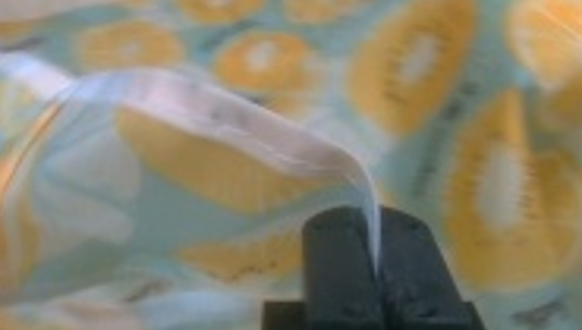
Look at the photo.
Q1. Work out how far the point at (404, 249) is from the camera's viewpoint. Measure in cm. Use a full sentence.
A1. In this image, the depth of the point at (404, 249) is roughly 9.8 cm.

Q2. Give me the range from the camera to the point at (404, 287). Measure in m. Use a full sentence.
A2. The range from the camera to the point at (404, 287) is 0.086 m.

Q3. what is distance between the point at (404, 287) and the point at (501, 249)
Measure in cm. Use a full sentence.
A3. Taking depth into account, the point at (404, 287) and the point at (501, 249) are 11.3 cm apart.

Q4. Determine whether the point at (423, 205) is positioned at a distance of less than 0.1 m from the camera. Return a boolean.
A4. false

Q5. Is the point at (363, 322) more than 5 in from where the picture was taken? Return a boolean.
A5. false

